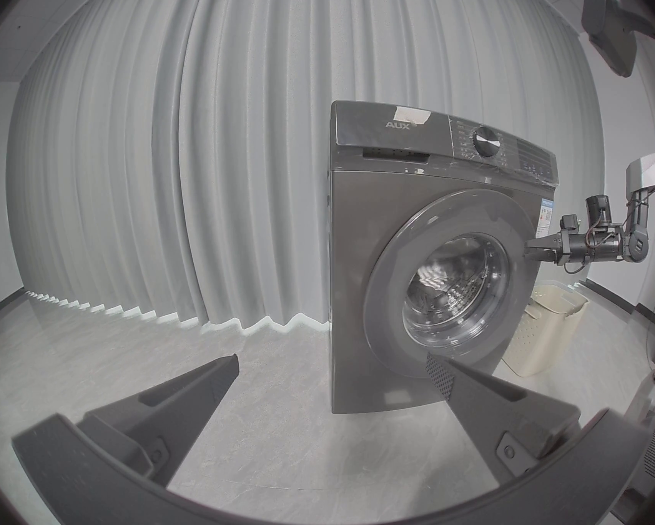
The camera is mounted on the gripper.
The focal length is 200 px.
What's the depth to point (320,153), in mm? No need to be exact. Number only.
730

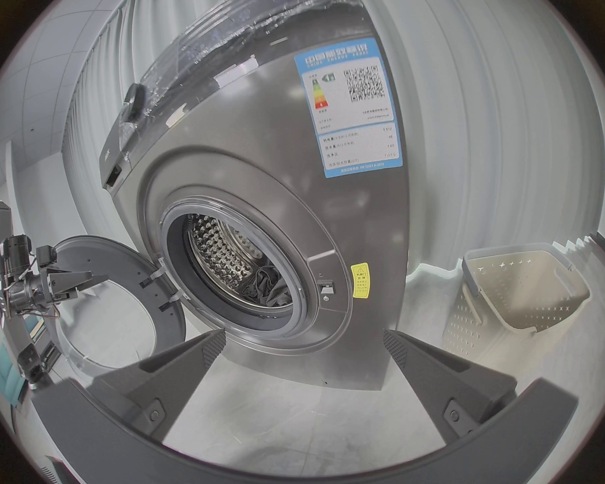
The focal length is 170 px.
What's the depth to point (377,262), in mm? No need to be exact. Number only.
174

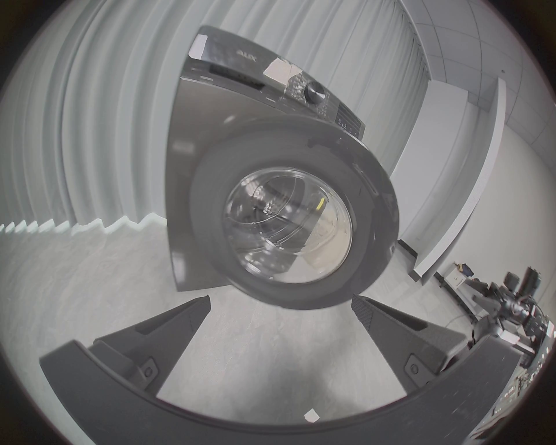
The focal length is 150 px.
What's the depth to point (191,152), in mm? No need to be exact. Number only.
281

